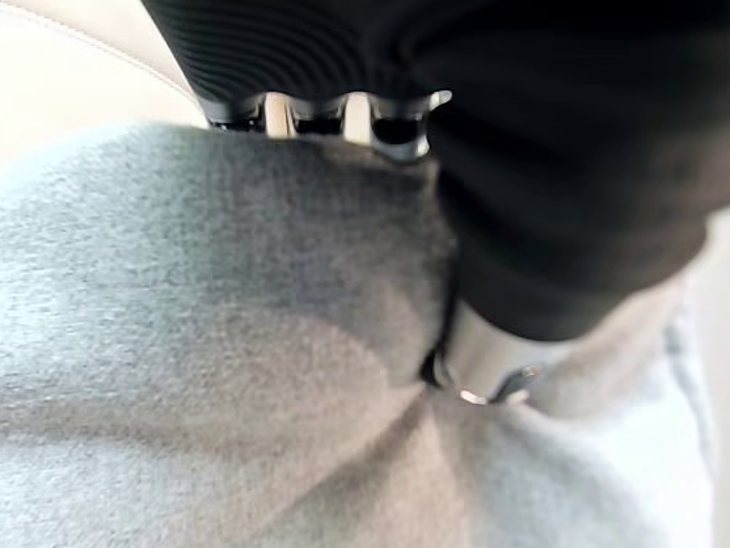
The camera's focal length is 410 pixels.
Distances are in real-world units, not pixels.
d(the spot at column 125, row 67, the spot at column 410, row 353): 17.3 in.
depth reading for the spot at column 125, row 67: 15.9 in.
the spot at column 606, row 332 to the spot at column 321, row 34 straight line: 4.6 in.
